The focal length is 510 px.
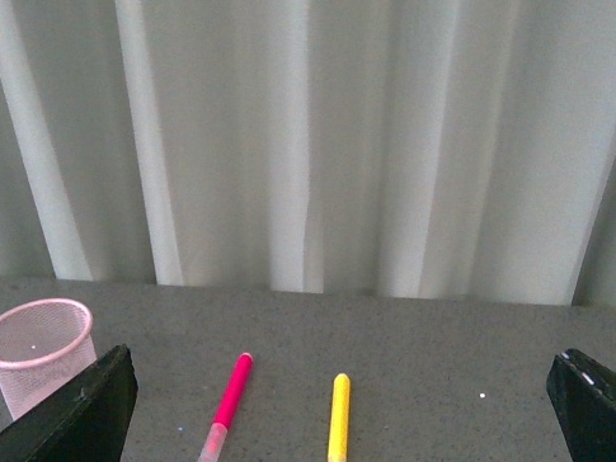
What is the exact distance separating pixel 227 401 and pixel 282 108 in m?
0.311

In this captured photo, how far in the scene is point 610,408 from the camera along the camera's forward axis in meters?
0.081

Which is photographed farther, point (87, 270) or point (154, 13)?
point (87, 270)

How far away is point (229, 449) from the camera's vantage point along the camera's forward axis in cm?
42.5

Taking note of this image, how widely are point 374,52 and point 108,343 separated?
0.434m

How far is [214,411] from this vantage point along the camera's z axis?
1.520 feet

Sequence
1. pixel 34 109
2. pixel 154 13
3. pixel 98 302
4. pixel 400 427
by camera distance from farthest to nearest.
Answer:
pixel 98 302
pixel 34 109
pixel 154 13
pixel 400 427

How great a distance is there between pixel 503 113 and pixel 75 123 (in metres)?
0.486

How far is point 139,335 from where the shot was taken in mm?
567

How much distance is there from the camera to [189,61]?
546 mm

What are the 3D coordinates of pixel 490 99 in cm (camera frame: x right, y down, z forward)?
(19.5, -14.0, 54.9)

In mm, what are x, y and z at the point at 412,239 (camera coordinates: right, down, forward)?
(126, 10, 617)

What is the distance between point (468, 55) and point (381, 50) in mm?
92

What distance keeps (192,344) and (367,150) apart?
30.3cm

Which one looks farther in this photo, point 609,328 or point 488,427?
point 609,328

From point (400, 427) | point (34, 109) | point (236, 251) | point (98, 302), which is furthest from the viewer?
point (236, 251)

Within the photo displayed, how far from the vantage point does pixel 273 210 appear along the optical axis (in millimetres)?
623

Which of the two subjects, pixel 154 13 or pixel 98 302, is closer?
pixel 154 13

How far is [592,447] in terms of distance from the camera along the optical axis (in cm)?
8.6

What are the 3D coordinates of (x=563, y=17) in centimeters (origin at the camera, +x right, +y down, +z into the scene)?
(25.0, -21.0, 50.7)

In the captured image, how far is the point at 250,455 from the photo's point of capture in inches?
16.51

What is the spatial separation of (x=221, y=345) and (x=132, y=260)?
0.780 ft

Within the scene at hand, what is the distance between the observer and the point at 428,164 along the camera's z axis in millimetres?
567
